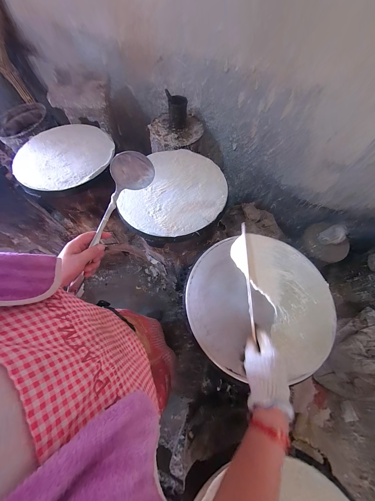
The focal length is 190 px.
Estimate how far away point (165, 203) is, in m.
0.636
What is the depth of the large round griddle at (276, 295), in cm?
49.4
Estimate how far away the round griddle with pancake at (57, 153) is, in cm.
74.4
